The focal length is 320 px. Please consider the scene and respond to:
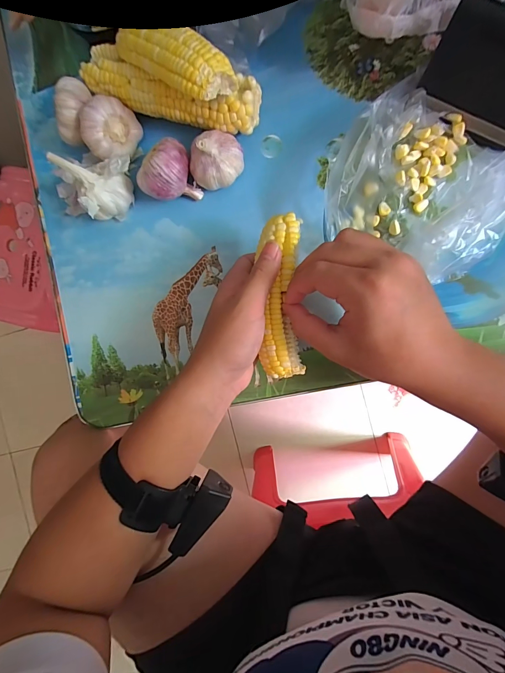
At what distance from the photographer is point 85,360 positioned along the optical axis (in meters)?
0.36

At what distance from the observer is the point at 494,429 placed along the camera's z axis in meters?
0.21

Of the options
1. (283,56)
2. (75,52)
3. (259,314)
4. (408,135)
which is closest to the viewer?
(259,314)

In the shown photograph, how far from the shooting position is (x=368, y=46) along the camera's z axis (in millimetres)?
308

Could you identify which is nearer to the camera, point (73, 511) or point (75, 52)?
point (73, 511)

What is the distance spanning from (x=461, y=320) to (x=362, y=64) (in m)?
0.26

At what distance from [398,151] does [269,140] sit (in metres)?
0.12

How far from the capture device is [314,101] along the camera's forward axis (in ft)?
1.04

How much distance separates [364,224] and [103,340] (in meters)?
0.30

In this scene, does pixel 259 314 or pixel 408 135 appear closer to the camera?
pixel 259 314

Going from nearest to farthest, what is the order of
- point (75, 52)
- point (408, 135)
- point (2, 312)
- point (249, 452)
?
point (408, 135), point (75, 52), point (2, 312), point (249, 452)

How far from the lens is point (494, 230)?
26.6cm

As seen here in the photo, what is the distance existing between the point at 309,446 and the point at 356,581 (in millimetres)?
474

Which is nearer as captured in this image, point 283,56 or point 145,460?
point 145,460

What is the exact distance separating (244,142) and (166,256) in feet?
0.45

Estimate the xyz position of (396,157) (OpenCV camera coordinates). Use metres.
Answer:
(0.132, -0.164, 0.296)

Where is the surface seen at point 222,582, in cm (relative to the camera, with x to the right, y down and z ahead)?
(-3.1, 25.6, 33.7)

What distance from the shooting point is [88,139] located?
30.5 cm

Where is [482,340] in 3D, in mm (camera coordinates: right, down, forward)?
(207, 4, 292)

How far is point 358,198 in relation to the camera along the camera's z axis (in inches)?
11.99

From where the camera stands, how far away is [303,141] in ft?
1.04

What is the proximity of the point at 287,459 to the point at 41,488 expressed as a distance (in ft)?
1.95

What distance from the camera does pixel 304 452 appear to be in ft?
2.67
